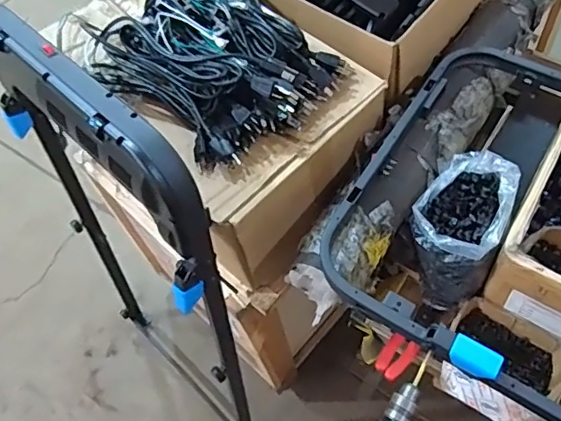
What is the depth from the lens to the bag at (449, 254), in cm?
85.9
